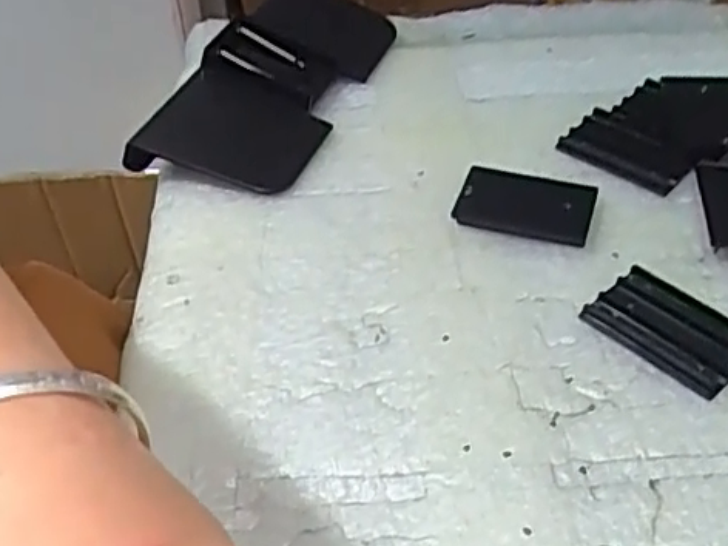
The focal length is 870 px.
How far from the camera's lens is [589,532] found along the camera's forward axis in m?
0.258

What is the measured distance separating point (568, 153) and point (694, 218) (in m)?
0.066

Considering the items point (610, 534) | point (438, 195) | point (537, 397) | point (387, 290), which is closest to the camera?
point (610, 534)

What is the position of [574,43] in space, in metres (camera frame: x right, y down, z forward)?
(0.109, -0.119, 0.452)

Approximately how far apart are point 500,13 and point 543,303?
0.218 metres

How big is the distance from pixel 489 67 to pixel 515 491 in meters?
0.250

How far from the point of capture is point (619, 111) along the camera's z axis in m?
0.412

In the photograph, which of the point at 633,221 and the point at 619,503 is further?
the point at 633,221

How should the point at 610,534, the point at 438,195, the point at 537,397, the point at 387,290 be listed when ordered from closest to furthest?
the point at 610,534 < the point at 537,397 < the point at 387,290 < the point at 438,195

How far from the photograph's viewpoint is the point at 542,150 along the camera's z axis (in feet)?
1.293

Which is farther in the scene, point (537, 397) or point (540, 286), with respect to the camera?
point (540, 286)

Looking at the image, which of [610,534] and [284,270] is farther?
[284,270]

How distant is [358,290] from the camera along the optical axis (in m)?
0.335

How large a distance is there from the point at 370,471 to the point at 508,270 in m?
0.106

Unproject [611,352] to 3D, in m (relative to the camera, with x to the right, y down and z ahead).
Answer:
(0.089, 0.028, 0.309)

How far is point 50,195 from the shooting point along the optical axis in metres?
0.972

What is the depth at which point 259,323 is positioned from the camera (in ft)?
1.063

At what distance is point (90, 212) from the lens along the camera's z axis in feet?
3.278

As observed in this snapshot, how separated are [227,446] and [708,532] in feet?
0.500

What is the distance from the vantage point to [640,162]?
38.4 cm

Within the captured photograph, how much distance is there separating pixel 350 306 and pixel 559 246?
89 mm

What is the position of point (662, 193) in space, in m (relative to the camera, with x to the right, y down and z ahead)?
(0.128, -0.034, 0.371)

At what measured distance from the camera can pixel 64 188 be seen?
96.7 cm
